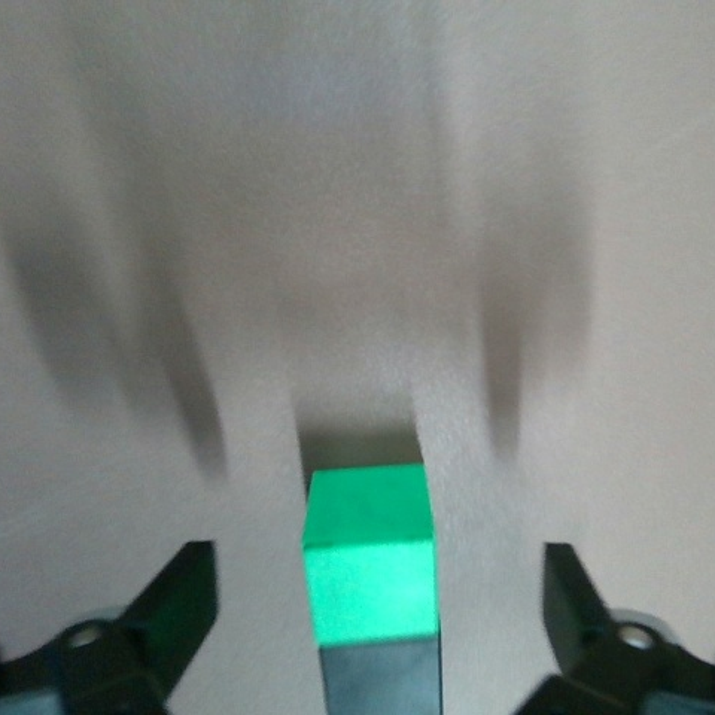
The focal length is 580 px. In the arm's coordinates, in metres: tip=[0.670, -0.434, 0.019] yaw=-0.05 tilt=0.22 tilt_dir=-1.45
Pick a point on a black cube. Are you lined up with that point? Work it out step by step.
Black cube: pixel (379, 677)
Spot straight below the gripper: (380, 582)
Gap right in the picture ≈ -0.001 m
Gap up in the picture ≈ -0.024 m
Picture right, in the arm's axes = (cos(yaw), sin(yaw)) = (cos(-0.05), sin(-0.05)) = (0.999, -0.050)
Picture up, in the arm's axes = (-sin(yaw), cos(yaw)) = (0.050, 0.999)
Move = gap right × picture right + gap up × picture up = -0.001 × (0.999, -0.050) + (-0.024) × (0.050, 0.999) = (-0.002, -0.024) m
Target = tip + move = (0.670, -0.434) + (-0.002, -0.024) = (0.668, -0.458) m
Length of the move = √((-0.002)² + (-0.024)²) = 0.024 m
Lined up (within 0.02 m)? 0.024 ≥ 0.02, so no
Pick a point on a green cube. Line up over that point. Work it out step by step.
Green cube: pixel (367, 569)
Spot straight below the gripper: (380, 582)
Gap right in the picture ≈ -0.003 m
Gap up in the picture ≈ 0.017 m
Picture right, in the arm's axes = (cos(yaw), sin(yaw)) = (cos(-0.05), sin(-0.05)) = (0.999, -0.050)
Picture up, in the arm's axes = (-sin(yaw), cos(yaw)) = (0.050, 0.999)
Move = gap right × picture right + gap up × picture up = -0.003 × (0.999, -0.050) + 0.017 × (0.050, 0.999) = (-0.002, 0.017) m
Target = tip + move = (0.670, -0.434) + (-0.002, 0.017) = (0.668, -0.417) m
Length of the move = √((-0.002)² + 0.017²) = 0.017 m
Lined up before moving (within 0.02 m)? 0.017 < 0.02, so yes
